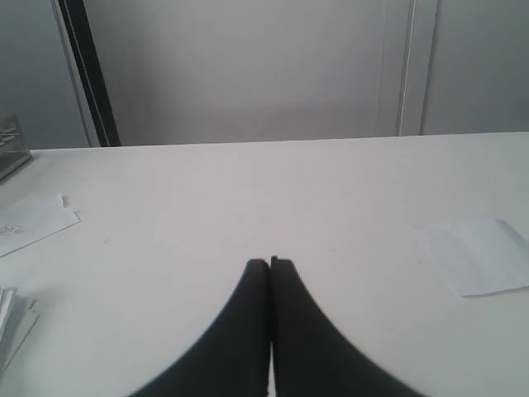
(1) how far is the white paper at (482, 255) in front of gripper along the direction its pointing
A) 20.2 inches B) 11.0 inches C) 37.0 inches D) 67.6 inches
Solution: B)
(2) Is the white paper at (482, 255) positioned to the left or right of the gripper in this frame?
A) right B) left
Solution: A)
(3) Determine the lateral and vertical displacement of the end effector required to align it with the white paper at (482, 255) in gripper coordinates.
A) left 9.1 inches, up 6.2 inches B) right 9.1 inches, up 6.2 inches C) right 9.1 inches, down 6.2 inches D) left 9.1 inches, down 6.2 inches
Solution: C)
